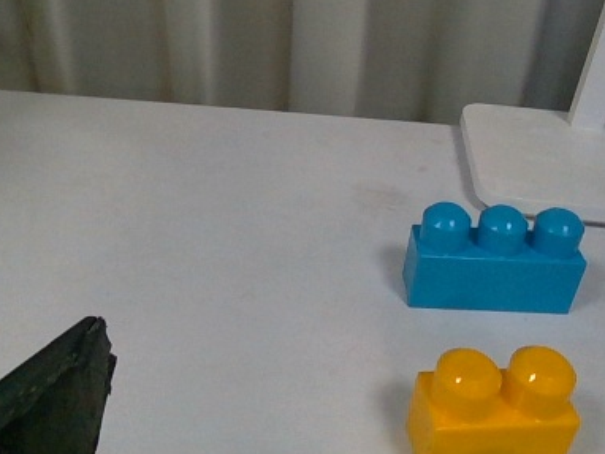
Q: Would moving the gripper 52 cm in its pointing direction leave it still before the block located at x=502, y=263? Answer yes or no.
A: no
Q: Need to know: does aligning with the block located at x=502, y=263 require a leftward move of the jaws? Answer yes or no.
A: no
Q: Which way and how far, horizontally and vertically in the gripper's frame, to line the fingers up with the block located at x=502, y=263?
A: right: 10.0 cm; down: 12.9 cm
